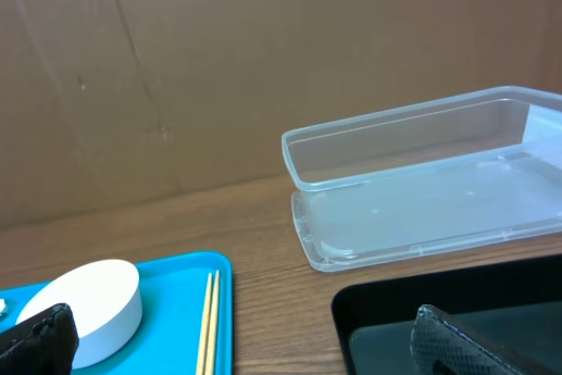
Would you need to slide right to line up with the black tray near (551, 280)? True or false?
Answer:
True
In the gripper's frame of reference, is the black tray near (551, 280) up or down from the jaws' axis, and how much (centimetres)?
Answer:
Down: 10.8 cm
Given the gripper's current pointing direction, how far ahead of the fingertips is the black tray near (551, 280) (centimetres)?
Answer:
Around 15.6 cm
